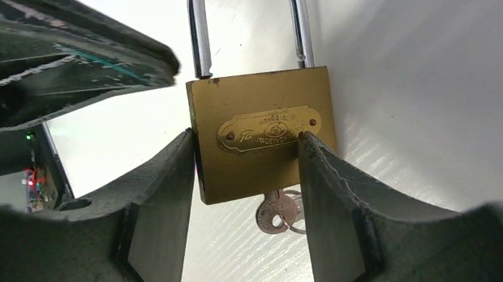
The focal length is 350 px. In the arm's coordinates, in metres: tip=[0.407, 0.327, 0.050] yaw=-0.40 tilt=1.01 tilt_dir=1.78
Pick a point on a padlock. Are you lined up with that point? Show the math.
Padlock: pixel (253, 109)
Spot straight below the gripper: (246, 137)
Gap right in the picture: about -0.001 m
Gap up in the picture: about 0.012 m
Picture right, in the arm's axes = (cos(yaw), sin(yaw)) = (cos(-0.40), sin(-0.40)) = (0.921, -0.389)
Picture up, in the arm's axes = (-sin(yaw), cos(yaw)) = (0.389, 0.921)
Move = gap right * picture right + gap up * picture up = -0.001 * (0.921, -0.389) + 0.012 * (0.389, 0.921) = (0.004, 0.011) m
Target = tip + move = (0.407, 0.327) + (0.004, 0.011) = (0.411, 0.338) m
Distance to move = sqrt(0.004^2 + 0.011^2) = 0.012 m
Lined up (within 0.02 m)? 0.012 < 0.02, so yes
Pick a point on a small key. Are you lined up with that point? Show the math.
Small key: pixel (279, 206)
Spot straight below the gripper: (246, 137)
Gap right in the picture: about 0.001 m
Gap up in the picture: about -0.038 m
Picture right, in the arm's axes = (cos(yaw), sin(yaw)) = (cos(-0.40), sin(-0.40)) = (0.921, -0.389)
Picture up, in the arm's axes = (-sin(yaw), cos(yaw)) = (0.389, 0.921)
Move = gap right * picture right + gap up * picture up = 0.001 * (0.921, -0.389) + (-0.038) * (0.389, 0.921) = (-0.014, -0.035) m
Target = tip + move = (0.407, 0.327) + (-0.014, -0.035) = (0.393, 0.292) m
Distance to move = sqrt((-0.014)^2 + (-0.035)^2) = 0.038 m
Lined up (within 0.02 m)? 0.038 >= 0.02, so no
